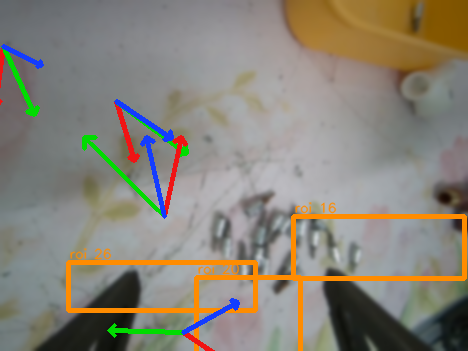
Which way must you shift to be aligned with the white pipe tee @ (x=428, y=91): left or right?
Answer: Right
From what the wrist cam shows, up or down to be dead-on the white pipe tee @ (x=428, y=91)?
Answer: Up
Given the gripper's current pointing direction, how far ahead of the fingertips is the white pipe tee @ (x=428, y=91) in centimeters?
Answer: 19.7 centimetres
